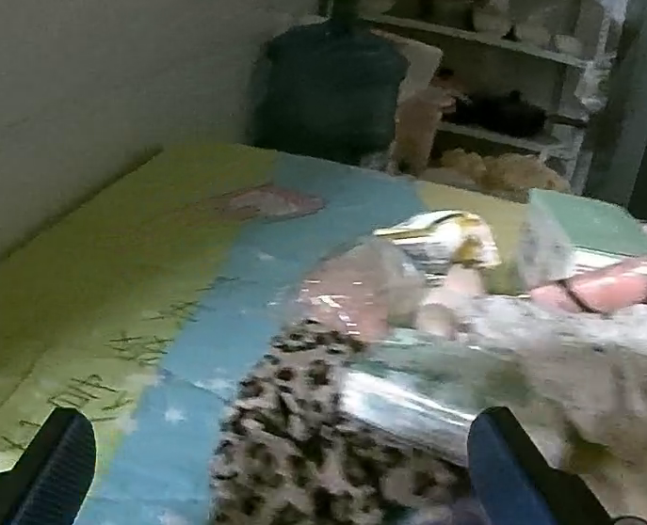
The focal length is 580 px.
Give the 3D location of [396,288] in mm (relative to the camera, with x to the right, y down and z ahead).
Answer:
(31, 11, 245)

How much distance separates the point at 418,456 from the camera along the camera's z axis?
169mm

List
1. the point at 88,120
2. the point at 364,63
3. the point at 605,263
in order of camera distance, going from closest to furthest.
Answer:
the point at 605,263 < the point at 88,120 < the point at 364,63

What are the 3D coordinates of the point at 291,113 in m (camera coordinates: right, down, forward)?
(-0.056, -0.267, 1.011)

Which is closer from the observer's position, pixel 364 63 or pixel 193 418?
pixel 193 418

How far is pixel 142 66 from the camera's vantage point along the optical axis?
431mm

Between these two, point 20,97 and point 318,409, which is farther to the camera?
point 20,97

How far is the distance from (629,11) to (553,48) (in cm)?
46.5

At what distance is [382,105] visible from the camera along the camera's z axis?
1.014 meters

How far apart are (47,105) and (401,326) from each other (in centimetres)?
23.4

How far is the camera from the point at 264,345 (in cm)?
25.7

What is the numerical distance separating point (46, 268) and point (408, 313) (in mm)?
190

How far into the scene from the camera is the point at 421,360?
18.5 cm

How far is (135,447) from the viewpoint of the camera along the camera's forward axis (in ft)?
0.616

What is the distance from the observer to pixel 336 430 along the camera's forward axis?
6.91 inches

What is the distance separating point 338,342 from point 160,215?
0.668 feet

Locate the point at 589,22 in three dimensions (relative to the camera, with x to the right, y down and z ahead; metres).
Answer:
(0.983, -0.870, 1.824)

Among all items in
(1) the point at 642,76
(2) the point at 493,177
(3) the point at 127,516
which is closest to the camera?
(3) the point at 127,516

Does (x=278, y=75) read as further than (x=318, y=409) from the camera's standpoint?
Yes

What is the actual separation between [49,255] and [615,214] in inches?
12.77

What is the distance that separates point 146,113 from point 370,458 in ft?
1.258

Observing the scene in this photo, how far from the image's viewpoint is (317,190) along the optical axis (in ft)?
1.496

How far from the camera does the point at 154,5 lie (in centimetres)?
42.6
